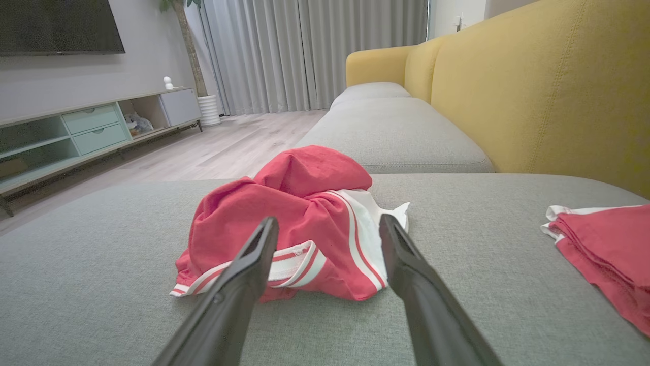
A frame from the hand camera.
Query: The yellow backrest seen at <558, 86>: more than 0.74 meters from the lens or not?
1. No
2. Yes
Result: 1.
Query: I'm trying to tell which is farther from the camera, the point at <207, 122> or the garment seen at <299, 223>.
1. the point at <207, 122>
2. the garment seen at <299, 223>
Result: 1.
